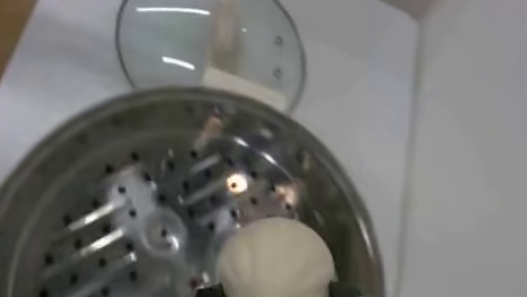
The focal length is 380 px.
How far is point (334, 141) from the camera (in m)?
0.549
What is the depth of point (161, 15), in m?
0.540
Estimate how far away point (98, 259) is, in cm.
30.8
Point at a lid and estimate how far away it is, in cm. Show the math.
Location: (195, 35)
Edge pixels: (117, 28), (304, 55)
Span in pixels = sqrt((304 - 117)**2 + (55 - 28)**2) = 189 px
Physical span ~ 27.5 cm
Distance = focal length * physical span / span in pixels = 380 * 27.5 / 189 = 55.3 cm
